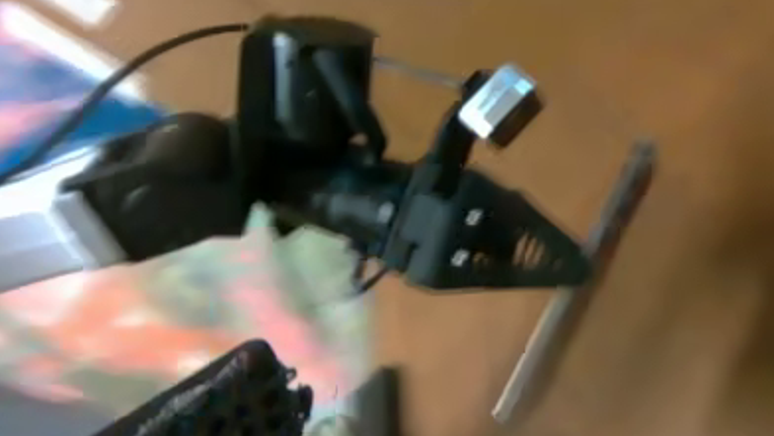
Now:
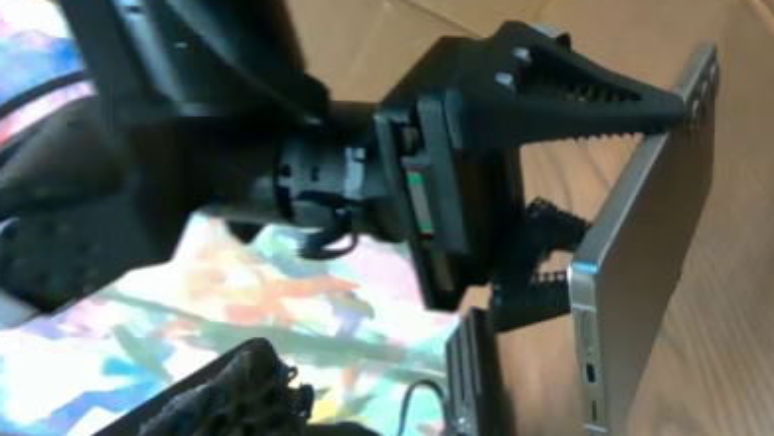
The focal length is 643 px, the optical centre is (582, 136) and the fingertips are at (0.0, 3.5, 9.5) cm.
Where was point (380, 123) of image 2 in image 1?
[415, 175]
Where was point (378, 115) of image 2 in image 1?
[416, 170]
